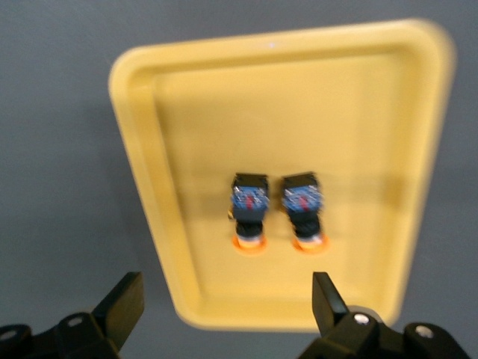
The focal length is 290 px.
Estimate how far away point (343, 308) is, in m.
0.115
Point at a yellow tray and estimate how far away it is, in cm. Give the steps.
Position in the image: (186, 98)
Edge pixels: (140, 198), (432, 168)
Size in pixels = √((432 − 140)² + (198 − 168)²) = 294 px
Actual size ≈ 28.7 cm
Distance from the camera = focal length × actual size ÷ size in pixels = 290 × 28.7 ÷ 294 = 28.3 cm
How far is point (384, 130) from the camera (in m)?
0.264
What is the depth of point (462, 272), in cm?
33.2
